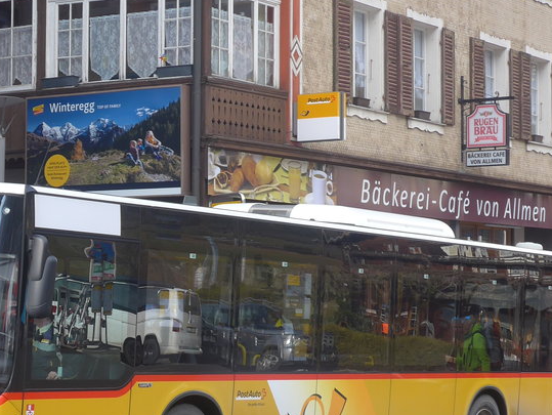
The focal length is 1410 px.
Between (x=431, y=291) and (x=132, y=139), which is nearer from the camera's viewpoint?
(x=431, y=291)

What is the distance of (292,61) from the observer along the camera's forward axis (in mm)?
22118

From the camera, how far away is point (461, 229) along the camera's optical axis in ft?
92.2

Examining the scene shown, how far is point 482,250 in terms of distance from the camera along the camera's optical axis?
16.9 metres

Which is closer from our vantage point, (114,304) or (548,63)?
(114,304)

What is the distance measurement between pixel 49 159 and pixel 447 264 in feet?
24.1

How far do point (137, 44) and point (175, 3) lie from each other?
0.83 meters

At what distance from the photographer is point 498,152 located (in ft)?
86.0

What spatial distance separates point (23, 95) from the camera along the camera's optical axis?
21479 mm

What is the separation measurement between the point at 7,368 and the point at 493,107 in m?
17.2

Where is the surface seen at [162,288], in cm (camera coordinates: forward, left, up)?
(1210, 98, -69)

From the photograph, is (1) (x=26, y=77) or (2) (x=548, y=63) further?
(2) (x=548, y=63)

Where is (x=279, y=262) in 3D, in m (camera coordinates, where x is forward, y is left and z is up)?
(13.59, -0.03, -0.53)

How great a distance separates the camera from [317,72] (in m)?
22.9

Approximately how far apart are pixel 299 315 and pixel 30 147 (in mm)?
8577

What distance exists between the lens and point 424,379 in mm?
15815

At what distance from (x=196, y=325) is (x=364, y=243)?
2.96 meters

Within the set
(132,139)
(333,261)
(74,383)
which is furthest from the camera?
(132,139)

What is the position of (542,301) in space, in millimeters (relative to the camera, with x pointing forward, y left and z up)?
(17989, -3349, -1191)

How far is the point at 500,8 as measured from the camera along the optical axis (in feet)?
93.3

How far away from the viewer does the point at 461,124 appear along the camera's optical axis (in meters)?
27.1

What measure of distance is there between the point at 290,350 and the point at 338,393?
97cm

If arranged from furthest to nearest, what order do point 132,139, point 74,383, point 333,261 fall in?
point 132,139 > point 333,261 > point 74,383
